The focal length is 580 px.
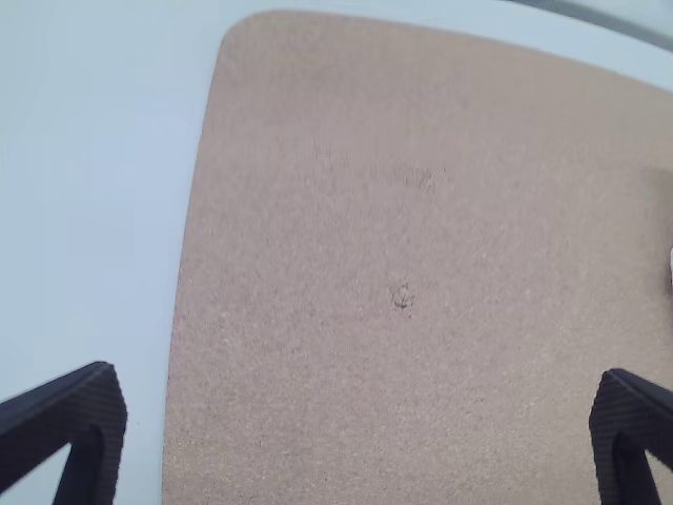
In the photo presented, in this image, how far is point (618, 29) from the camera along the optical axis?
1.379ft

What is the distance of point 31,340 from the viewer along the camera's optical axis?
0.900 feet

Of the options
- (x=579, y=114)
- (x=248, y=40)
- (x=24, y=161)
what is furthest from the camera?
(x=579, y=114)

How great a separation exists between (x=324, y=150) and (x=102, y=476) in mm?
268

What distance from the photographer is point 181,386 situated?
0.280 m

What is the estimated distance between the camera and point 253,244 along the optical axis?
30.9cm

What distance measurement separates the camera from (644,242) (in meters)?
0.348

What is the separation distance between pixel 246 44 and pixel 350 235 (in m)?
0.147

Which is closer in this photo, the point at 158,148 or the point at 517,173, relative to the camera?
the point at 158,148

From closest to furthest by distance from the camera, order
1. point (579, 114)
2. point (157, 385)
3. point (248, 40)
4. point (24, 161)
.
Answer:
point (157, 385), point (24, 161), point (248, 40), point (579, 114)

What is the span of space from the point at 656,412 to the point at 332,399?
229 millimetres

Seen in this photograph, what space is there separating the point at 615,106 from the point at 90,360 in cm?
39.0

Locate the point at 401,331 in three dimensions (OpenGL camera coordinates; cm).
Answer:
(2.0, -3.6, -30.6)

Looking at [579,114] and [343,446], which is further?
[579,114]

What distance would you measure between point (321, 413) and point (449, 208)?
0.449ft

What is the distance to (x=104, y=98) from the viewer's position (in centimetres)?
32.3

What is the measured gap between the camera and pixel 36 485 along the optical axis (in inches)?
9.80

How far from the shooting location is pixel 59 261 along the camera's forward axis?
0.953ft

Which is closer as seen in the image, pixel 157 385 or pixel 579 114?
pixel 157 385

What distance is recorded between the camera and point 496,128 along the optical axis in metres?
0.355

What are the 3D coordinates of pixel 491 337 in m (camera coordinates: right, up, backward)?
(0.071, -0.041, -0.313)

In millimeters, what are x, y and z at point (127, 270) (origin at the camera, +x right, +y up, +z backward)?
(-129, -4, -296)

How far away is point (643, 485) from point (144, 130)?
0.321 m
